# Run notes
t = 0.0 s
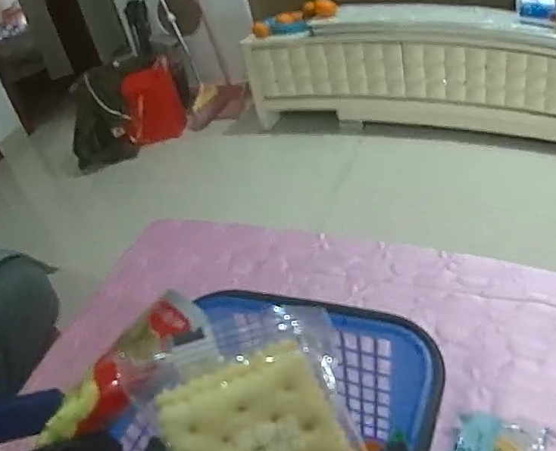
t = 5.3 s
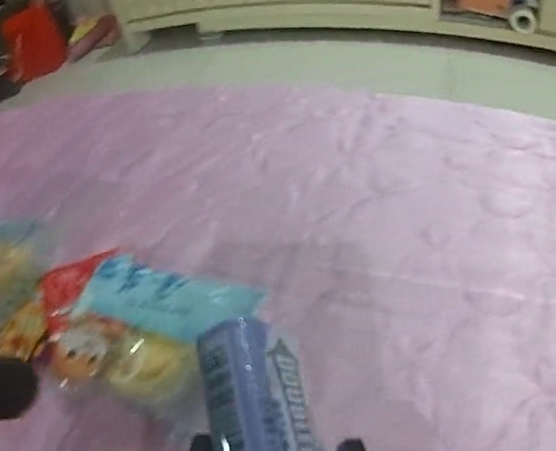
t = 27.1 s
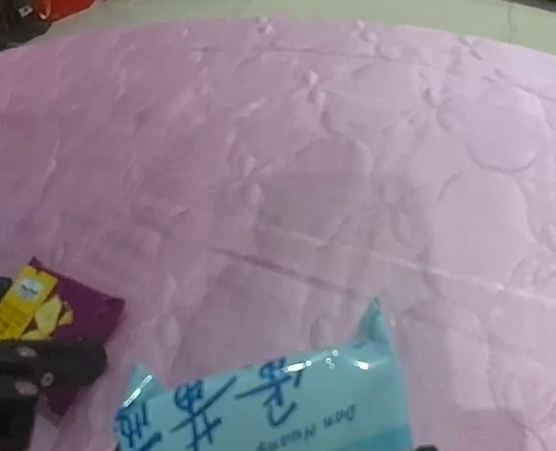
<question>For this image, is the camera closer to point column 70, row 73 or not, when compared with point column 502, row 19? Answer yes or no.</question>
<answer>Yes.</answer>
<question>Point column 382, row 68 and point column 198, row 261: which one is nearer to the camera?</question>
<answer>Point column 198, row 261.</answer>
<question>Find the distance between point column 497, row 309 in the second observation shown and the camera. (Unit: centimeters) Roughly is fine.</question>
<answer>20 centimeters.</answer>
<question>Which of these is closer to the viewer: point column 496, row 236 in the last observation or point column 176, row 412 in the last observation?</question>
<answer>Point column 176, row 412 in the last observation.</answer>
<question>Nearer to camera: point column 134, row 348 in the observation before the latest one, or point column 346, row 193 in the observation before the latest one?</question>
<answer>Point column 134, row 348 in the observation before the latest one.</answer>
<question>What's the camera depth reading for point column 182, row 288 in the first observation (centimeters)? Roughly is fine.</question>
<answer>49 centimeters.</answer>
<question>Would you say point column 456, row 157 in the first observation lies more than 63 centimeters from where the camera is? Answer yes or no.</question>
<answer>Yes.</answer>
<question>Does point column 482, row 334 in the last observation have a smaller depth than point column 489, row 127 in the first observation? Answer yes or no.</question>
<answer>Yes.</answer>
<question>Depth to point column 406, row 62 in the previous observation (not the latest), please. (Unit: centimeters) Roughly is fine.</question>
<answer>126 centimeters.</answer>
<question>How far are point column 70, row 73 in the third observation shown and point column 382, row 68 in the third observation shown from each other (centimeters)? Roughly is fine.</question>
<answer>25 centimeters.</answer>
